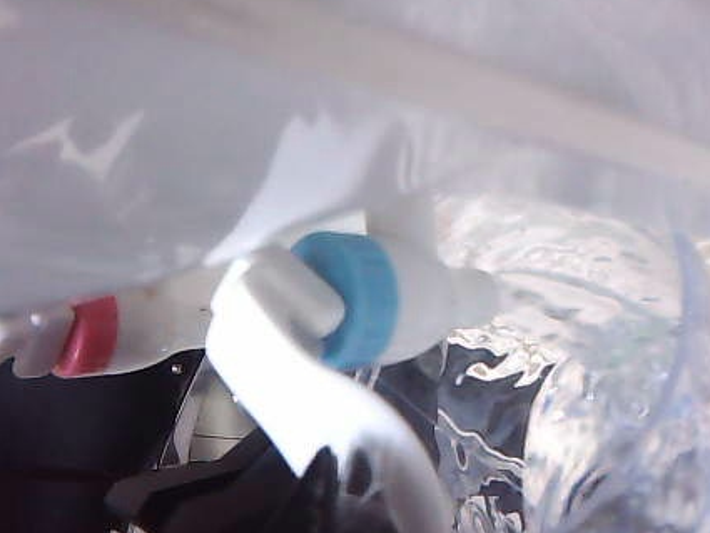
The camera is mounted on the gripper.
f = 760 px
The side-to-side move that centers the gripper on the red-collared tap at column 86, row 338 is 7.6 centimeters left.
Depth-wise, along the approach, the red-collared tap at column 86, row 338 lies in front of the fingers by 8.0 centimeters.
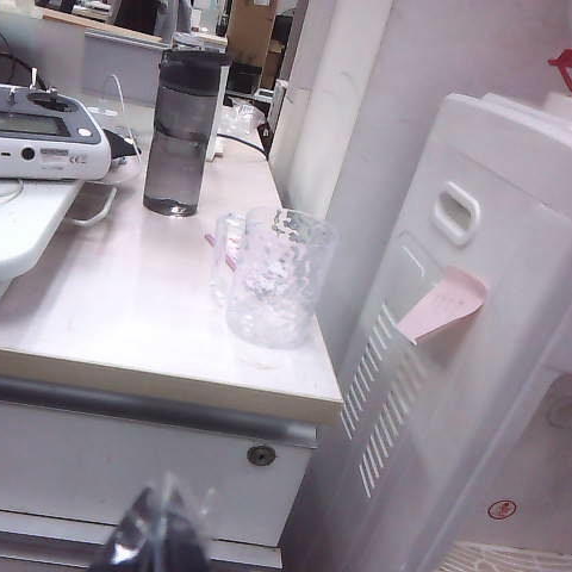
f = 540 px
The side-to-side move that centers the gripper on the plastic mug at column 274, row 278 is 5.8 centimeters right.
Depth-wise, along the approach, the plastic mug at column 274, row 278 lies in front of the fingers by 31.0 centimeters.
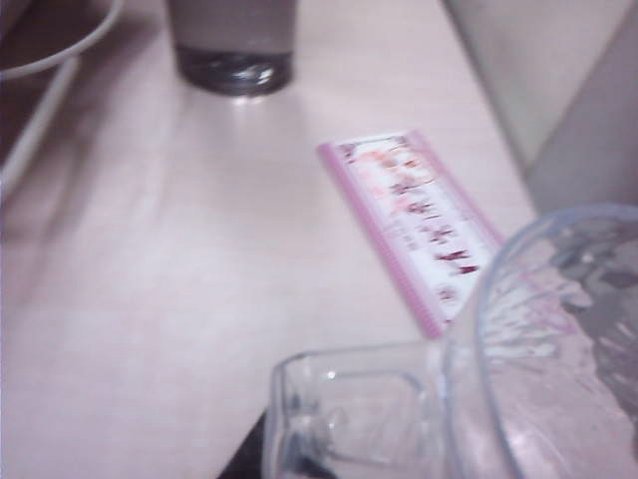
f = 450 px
The side-to-side move that centers the gripper on the pink-bordered printed card at column 419, row 225 is 5.1 centimeters right.
Depth-wise, along the approach, the pink-bordered printed card at column 419, row 225 lies in front of the fingers by 12.3 centimeters.
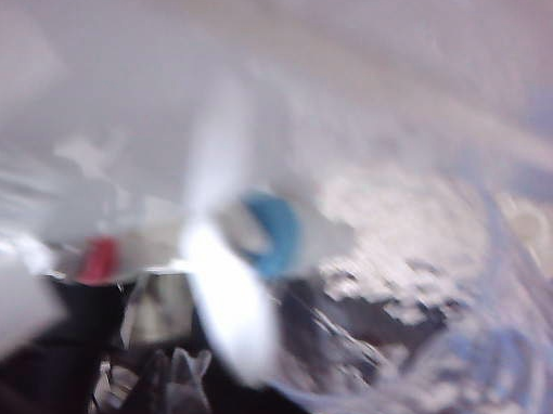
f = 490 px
The side-to-side move that centers the gripper on the red-collared tap at column 101, row 258 is 4.1 centimeters left.
Depth-wise, along the approach, the blue-collared tap at column 278, row 231 lies in front of the fingers by 4.6 centimeters.
